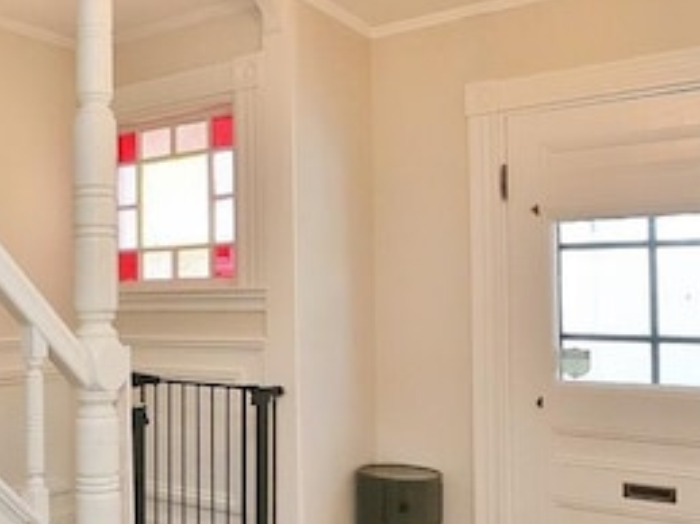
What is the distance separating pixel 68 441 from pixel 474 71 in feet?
7.54

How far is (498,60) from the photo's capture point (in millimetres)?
3330

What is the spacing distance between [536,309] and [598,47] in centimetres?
100

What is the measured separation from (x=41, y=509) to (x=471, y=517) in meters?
1.91

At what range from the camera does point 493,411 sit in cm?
327

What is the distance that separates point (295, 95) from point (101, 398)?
1.46 metres

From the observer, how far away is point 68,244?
11.6ft

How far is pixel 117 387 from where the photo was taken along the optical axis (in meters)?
2.11

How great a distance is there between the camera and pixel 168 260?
11.3 ft

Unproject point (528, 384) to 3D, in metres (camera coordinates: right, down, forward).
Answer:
(0.66, 0.47, 3.23)

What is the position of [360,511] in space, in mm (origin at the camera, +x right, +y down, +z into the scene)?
(24, 998, 3227)

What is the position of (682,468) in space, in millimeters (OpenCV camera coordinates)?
(1118, 720, 3017)

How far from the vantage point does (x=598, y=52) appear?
3.18 metres

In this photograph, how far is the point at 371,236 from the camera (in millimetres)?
3516

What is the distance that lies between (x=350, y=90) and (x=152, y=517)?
2037 millimetres

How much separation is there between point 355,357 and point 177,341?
2.46ft

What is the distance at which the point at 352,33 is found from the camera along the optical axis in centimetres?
343

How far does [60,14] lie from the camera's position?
3223 mm
